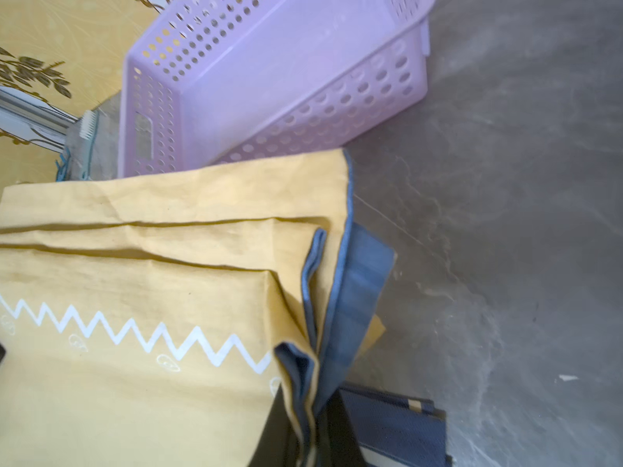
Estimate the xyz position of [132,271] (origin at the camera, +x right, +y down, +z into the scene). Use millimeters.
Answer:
(-82, 16, 117)

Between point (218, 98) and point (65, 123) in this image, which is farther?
point (65, 123)

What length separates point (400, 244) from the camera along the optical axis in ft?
0.722

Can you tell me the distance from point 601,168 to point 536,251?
0.061 meters

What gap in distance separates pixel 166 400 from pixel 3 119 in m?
0.888

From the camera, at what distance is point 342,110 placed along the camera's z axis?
0.713 ft

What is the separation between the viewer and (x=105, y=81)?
22.20 inches

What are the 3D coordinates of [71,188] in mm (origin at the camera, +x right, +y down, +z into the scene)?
(-126, -22, 132)

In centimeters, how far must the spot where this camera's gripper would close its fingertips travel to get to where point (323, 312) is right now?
3.4

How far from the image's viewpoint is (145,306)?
115mm

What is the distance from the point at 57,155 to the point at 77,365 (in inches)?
32.92

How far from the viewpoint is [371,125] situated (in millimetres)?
247

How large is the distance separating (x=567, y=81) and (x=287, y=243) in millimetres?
239

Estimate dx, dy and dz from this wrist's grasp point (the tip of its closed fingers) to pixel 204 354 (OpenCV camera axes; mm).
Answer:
(-41, -4, 12)

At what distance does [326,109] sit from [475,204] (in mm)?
132

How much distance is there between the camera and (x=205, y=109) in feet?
1.254

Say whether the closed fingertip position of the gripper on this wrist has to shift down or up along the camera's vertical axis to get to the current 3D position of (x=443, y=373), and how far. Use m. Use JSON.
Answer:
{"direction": "down", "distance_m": 0.040}

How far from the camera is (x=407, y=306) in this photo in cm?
20.7

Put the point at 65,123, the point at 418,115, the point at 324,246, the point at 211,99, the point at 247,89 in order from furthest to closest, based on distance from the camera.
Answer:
1. the point at 65,123
2. the point at 211,99
3. the point at 247,89
4. the point at 418,115
5. the point at 324,246

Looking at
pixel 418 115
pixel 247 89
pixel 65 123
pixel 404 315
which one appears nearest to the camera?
pixel 404 315

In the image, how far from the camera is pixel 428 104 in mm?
234

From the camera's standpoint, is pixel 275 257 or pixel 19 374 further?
pixel 19 374

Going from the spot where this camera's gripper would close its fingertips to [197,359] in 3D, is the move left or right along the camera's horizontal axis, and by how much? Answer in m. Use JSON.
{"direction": "left", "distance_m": 0.045}

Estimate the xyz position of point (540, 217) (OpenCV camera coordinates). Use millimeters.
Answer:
(153, -10, 183)

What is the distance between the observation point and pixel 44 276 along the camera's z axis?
13.1 cm

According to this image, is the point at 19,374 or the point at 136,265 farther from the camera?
the point at 19,374

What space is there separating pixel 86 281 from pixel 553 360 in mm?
265
